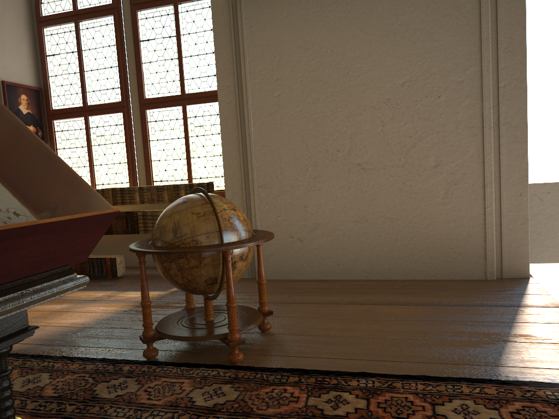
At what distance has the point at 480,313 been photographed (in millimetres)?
4820

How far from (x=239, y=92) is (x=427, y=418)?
5.20 m

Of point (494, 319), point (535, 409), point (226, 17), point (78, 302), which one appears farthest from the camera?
point (226, 17)

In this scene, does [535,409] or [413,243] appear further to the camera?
[413,243]

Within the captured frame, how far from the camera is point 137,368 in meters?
3.92

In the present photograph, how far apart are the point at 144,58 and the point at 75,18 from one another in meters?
1.47

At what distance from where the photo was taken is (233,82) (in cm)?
688

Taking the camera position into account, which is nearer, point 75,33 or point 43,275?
point 43,275

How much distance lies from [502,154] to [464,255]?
4.41 ft

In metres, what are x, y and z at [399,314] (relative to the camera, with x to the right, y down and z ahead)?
(1.23, 0.98, 4.95)

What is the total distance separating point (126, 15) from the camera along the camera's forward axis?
821cm

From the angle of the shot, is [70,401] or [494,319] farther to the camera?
[494,319]

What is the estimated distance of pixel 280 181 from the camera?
6.76 meters

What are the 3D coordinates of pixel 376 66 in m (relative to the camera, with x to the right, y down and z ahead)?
(1.25, -1.96, 6.23)

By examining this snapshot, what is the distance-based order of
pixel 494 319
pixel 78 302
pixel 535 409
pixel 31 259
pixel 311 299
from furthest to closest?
pixel 78 302, pixel 311 299, pixel 494 319, pixel 535 409, pixel 31 259

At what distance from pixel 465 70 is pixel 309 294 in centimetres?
336

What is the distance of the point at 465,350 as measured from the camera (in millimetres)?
3908

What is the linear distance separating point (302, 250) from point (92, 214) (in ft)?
17.0

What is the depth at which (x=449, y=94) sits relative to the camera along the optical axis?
19.8 ft

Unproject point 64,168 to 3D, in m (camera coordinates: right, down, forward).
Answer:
(-0.82, -0.20, 1.86)

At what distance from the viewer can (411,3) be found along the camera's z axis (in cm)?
603

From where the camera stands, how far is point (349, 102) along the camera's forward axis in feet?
20.9

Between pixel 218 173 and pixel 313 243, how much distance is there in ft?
7.50
